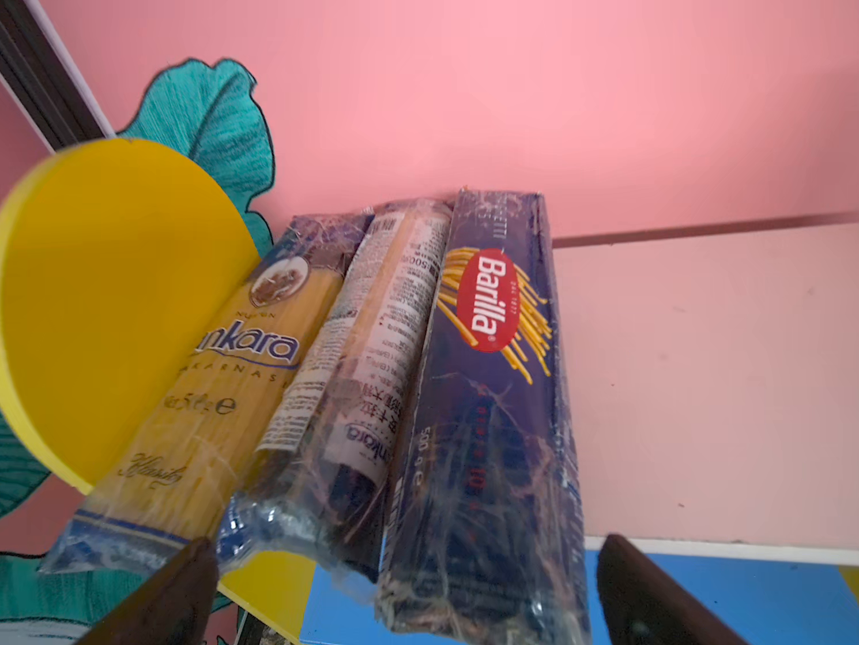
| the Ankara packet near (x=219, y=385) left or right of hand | left |
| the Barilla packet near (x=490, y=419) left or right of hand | right |
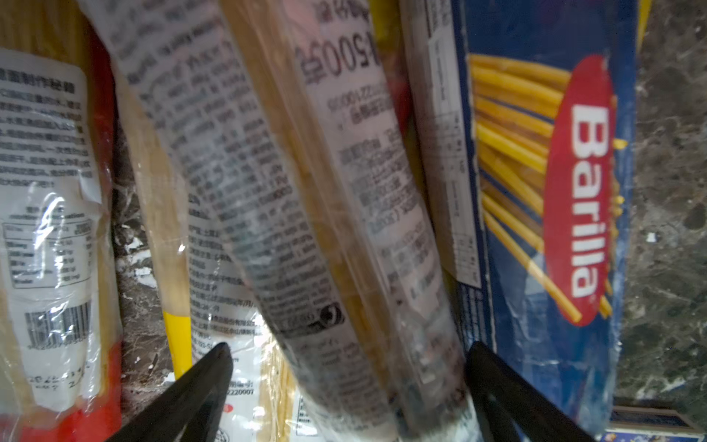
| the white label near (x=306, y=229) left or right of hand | left |
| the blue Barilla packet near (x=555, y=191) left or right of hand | right |
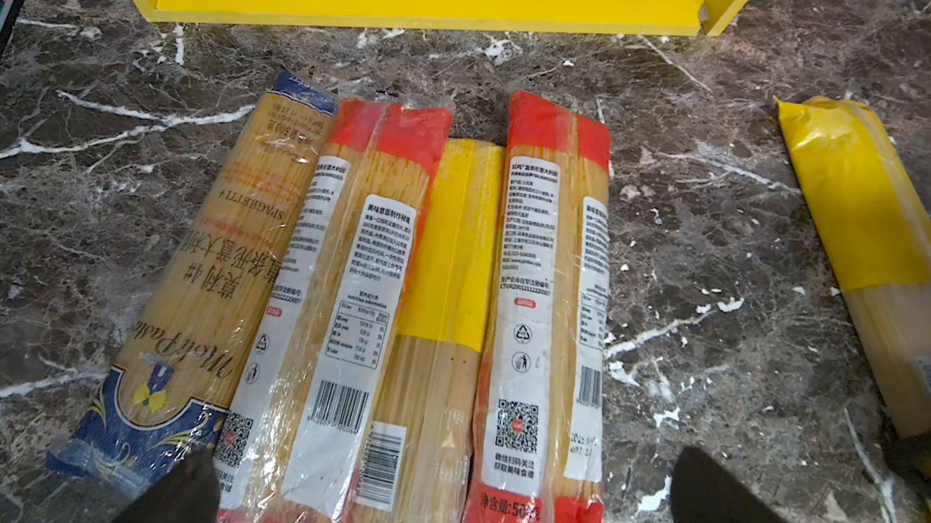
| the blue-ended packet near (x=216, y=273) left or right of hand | left |
